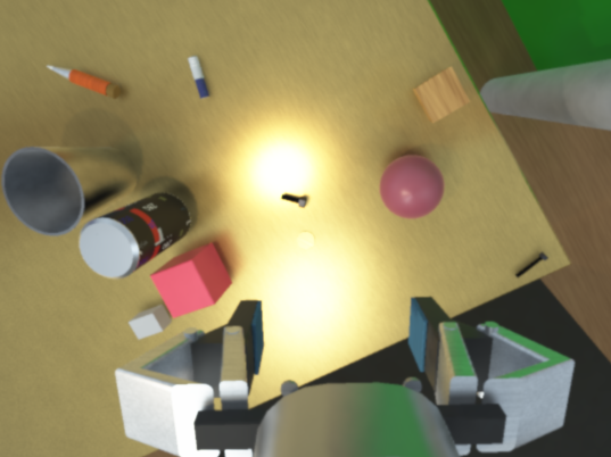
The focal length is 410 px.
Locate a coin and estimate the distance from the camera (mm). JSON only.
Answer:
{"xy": [305, 240], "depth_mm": 499}

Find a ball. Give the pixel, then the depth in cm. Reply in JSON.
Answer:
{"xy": [412, 187], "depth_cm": 39.1}

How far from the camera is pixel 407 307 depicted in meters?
0.503

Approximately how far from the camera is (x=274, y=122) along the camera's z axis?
0.464 metres

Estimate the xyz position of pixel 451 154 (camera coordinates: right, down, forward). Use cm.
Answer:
(15.9, -8.1, 43.8)

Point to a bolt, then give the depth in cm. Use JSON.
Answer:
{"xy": [296, 200], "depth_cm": 47.8}

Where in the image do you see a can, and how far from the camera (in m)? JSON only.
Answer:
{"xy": [133, 234], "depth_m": 0.409}

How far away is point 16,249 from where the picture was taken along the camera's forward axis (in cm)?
58.9

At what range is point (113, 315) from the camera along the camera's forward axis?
23.35 inches

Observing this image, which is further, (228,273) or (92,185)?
(228,273)

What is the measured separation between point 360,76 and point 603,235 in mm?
1088

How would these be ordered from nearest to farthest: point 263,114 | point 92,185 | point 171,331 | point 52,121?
1. point 92,185
2. point 263,114
3. point 52,121
4. point 171,331

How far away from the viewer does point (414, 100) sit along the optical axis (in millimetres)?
428

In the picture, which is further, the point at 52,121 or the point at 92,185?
the point at 52,121

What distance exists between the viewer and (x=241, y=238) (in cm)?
51.7

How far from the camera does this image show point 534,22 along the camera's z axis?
2.988 ft

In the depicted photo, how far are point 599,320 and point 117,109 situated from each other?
55.32 inches

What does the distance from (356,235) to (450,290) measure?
0.428 ft

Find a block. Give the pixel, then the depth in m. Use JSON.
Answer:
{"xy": [192, 280], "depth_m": 0.478}

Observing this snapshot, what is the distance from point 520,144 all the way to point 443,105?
86.9cm

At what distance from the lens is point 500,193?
441mm

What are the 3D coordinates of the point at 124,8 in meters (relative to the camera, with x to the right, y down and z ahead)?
(-0.201, -0.245, 0.457)

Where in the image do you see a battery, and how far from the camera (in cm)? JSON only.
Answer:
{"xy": [198, 77], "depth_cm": 45.5}
